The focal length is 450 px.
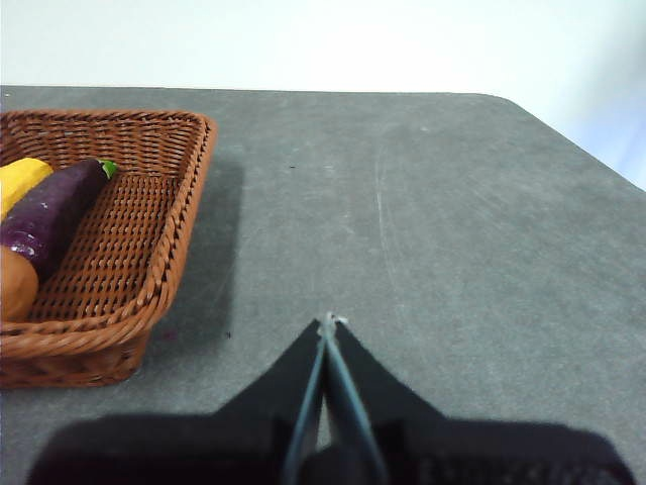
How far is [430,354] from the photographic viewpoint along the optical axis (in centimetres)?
28.3

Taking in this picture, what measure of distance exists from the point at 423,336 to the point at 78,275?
9.14 inches

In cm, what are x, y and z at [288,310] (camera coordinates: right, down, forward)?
(-2.9, 4.7, 30.5)

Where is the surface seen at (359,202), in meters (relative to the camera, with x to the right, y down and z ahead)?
(0.028, -0.037, 0.435)

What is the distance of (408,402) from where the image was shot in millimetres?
84

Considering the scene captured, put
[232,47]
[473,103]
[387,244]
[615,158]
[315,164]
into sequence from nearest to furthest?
1. [387,244]
2. [315,164]
3. [232,47]
4. [473,103]
5. [615,158]

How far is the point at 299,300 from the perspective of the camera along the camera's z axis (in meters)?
0.315

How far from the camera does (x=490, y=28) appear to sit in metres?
0.704

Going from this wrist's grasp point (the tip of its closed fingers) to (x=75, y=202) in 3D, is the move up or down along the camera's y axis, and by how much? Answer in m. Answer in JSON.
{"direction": "up", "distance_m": 0.053}

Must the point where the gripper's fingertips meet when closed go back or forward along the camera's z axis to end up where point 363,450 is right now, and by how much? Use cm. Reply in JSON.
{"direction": "back", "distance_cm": 5.5}

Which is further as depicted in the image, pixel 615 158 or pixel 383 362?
pixel 615 158

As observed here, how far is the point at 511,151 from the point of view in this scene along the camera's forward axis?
57.1cm

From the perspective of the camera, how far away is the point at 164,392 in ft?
0.808

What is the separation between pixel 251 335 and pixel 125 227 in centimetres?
14.7

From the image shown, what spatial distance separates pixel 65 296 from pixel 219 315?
97mm

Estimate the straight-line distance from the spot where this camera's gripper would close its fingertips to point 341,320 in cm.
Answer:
17.0

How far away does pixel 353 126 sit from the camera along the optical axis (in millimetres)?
609

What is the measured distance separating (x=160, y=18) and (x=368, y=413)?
69.8 centimetres

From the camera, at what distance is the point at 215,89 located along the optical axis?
701mm

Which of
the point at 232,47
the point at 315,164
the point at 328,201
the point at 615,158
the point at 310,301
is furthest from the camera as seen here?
the point at 615,158

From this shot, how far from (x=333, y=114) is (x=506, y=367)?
0.458m

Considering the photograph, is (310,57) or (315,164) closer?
(315,164)

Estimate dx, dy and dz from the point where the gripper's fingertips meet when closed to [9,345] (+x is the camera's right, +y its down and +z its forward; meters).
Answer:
(-0.136, 0.018, 0.059)

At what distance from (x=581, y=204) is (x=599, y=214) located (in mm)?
20

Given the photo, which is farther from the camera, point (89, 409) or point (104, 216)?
point (104, 216)

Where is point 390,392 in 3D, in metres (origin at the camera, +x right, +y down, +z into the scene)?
(0.011, 0.029, 0.088)

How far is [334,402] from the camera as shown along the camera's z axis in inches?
4.17
